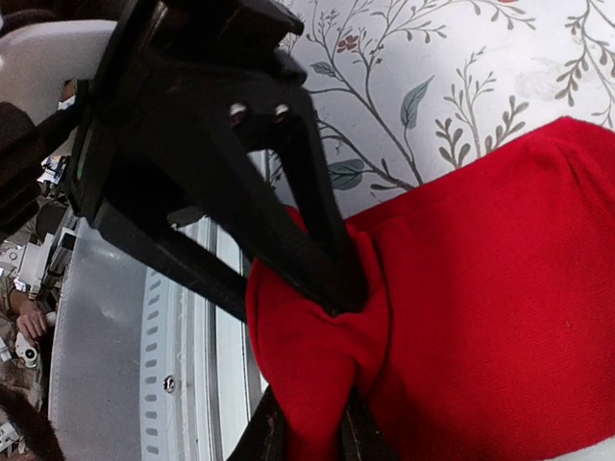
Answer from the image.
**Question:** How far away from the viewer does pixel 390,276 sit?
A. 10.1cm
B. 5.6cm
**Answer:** A.

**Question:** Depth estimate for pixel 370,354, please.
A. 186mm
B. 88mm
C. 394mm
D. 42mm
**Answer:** B.

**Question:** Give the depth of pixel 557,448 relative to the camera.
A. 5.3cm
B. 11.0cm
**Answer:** A.

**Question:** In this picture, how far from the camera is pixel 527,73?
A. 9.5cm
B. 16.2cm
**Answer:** A.

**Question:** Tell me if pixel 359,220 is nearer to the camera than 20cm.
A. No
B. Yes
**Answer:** B.

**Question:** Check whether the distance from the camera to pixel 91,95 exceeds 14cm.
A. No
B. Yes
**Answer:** A.

